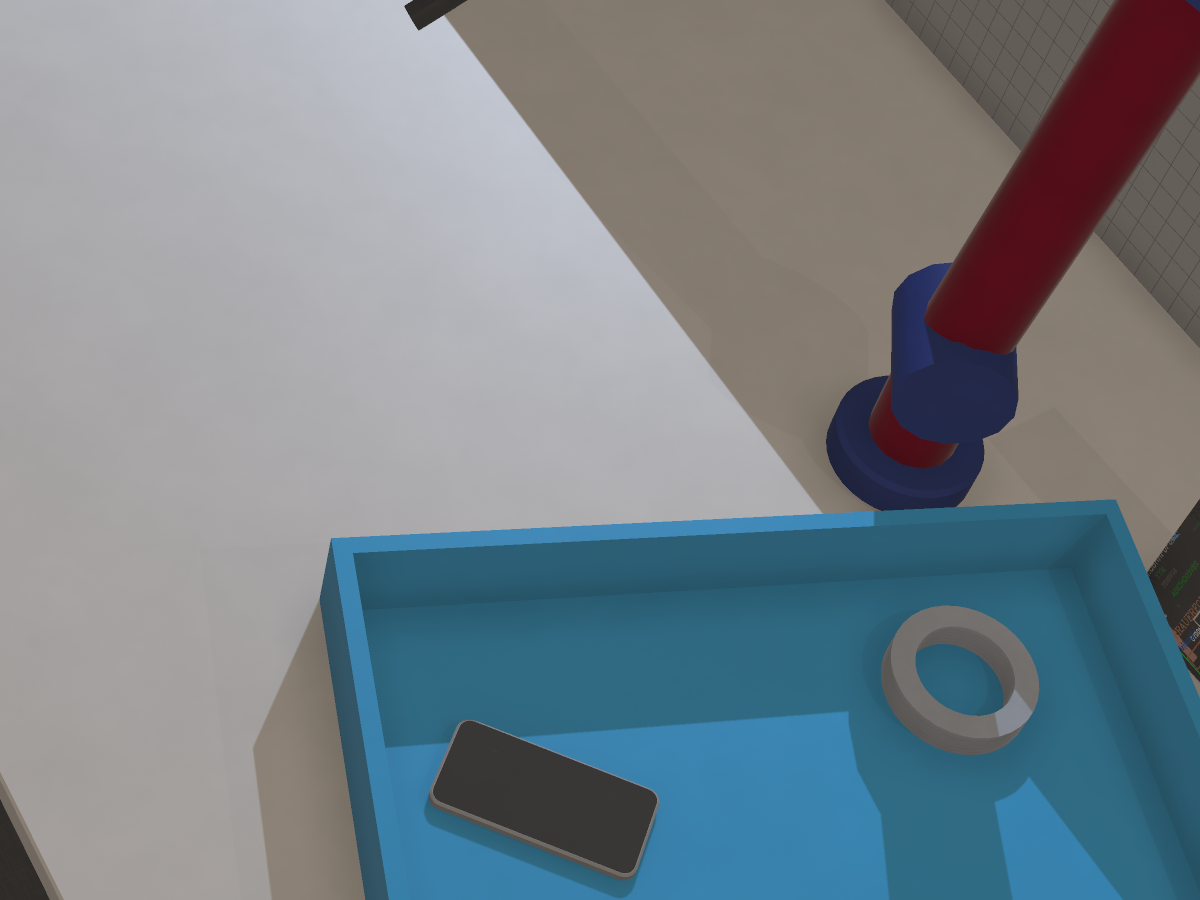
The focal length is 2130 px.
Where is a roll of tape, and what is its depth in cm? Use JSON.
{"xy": [941, 718], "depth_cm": 152.0}
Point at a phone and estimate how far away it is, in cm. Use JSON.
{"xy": [545, 799], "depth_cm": 143.1}
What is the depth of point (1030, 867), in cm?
148.8
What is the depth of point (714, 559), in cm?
154.5
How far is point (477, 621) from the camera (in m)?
1.517
